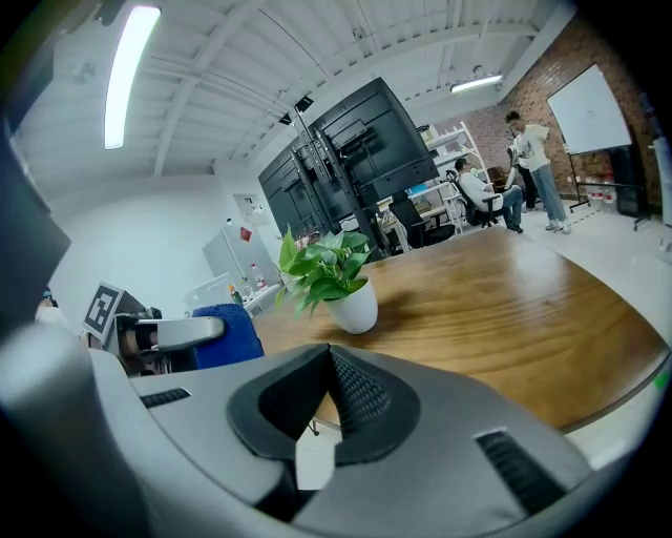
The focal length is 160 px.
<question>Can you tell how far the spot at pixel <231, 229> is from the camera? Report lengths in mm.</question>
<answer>1577 millimetres</answer>
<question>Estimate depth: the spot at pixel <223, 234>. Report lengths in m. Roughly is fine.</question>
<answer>1.50 metres</answer>
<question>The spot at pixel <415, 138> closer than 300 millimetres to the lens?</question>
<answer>no</answer>
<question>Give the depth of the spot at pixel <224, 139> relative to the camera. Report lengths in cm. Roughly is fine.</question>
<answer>179 centimetres</answer>
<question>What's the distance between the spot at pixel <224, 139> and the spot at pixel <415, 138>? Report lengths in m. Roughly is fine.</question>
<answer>2.80 metres</answer>
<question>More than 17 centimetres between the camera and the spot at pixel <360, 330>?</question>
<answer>yes</answer>
